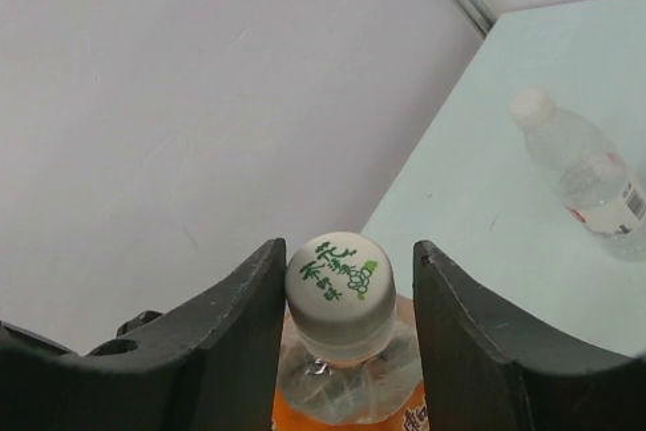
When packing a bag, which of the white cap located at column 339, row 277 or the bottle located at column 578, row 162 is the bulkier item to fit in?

The bottle.

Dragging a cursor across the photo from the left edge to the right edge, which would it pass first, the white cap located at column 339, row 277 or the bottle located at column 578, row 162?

The white cap.

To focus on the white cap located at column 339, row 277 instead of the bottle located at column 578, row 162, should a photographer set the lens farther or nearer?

Nearer.

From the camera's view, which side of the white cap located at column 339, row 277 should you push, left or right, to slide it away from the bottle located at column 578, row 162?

Right.

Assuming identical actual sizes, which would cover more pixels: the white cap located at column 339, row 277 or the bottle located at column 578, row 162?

The white cap.

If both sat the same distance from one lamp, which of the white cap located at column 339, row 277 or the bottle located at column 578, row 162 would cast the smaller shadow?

The white cap.

